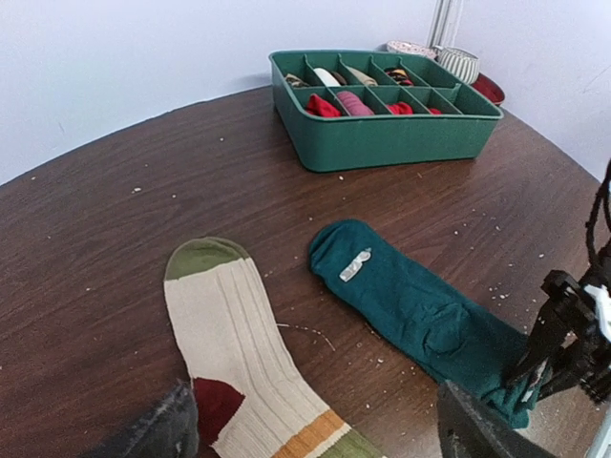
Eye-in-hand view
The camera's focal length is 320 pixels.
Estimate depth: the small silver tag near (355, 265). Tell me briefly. The depth of the small silver tag near (355, 265) is 29.0 centimetres.
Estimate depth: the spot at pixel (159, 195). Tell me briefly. The depth of the spot at pixel (159, 195) is 34.8 centimetres.
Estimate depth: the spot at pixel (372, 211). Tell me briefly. The depth of the spot at pixel (372, 211) is 35.3 centimetres.
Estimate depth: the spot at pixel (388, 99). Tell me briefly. The depth of the spot at pixel (388, 99) is 44.1 centimetres.
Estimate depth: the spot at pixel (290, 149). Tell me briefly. The depth of the spot at pixel (290, 149) is 41.7 centimetres.
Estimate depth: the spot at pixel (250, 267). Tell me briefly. The depth of the spot at pixel (250, 267) is 28.6 centimetres.
